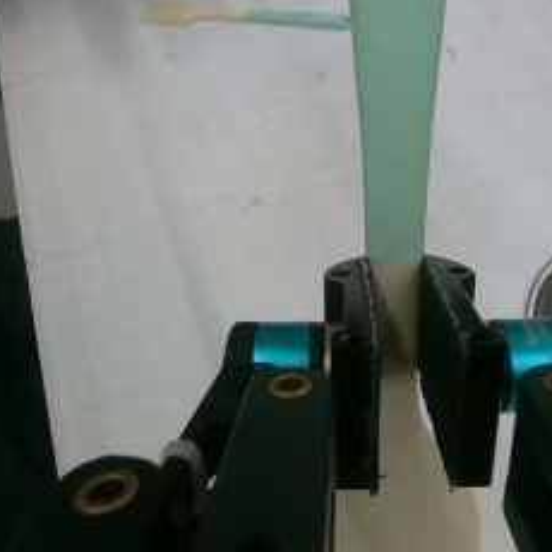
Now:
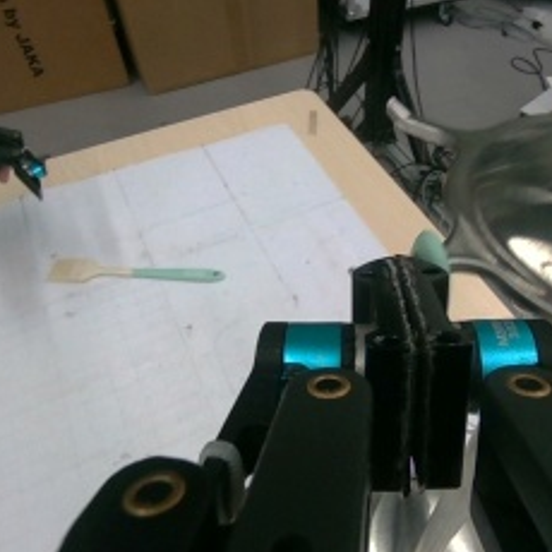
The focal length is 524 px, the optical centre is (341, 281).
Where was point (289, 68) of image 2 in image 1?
out of view
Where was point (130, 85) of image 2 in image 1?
out of view
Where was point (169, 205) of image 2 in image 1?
out of view
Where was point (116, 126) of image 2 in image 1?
out of view
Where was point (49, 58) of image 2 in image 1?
out of view
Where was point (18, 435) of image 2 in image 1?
[123, 175]
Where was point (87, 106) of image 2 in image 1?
out of view
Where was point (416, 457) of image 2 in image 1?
on the gripper
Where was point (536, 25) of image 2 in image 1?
out of view
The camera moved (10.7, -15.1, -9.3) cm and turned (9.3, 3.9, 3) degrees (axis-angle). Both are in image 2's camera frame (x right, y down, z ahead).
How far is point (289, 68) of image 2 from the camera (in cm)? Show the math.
Match in image 1: out of view, so can't triangulate
Depth ≈ 210.5 cm
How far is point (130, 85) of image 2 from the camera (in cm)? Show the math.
Match in image 1: out of view, so can't triangulate
Depth ≈ 200.7 cm
